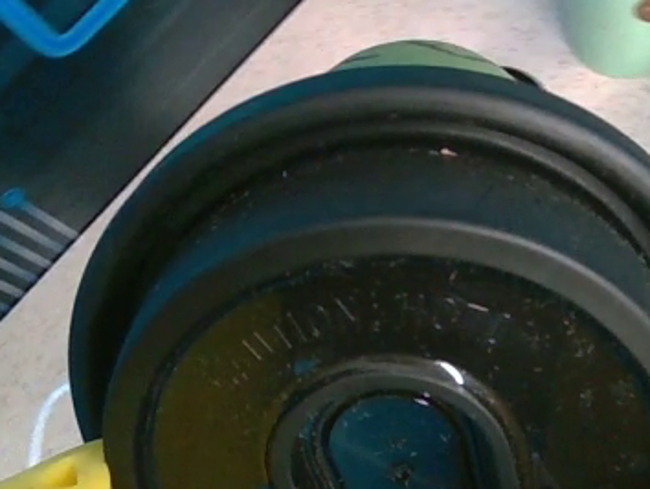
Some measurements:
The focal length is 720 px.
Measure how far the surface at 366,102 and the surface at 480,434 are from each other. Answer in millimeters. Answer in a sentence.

The surface at 366,102 and the surface at 480,434 are 39 mm apart.

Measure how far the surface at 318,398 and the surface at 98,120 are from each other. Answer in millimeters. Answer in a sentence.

The surface at 318,398 and the surface at 98,120 are 622 mm apart.

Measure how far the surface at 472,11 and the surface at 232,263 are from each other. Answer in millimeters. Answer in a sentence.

The surface at 472,11 and the surface at 232,263 are 641 mm apart.

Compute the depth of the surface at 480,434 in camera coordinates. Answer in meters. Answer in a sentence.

The depth of the surface at 480,434 is 0.079 m.

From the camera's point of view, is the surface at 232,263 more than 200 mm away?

Nope

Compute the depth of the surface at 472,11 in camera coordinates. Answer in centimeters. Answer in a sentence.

The range from the camera to the surface at 472,11 is 65.6 cm.

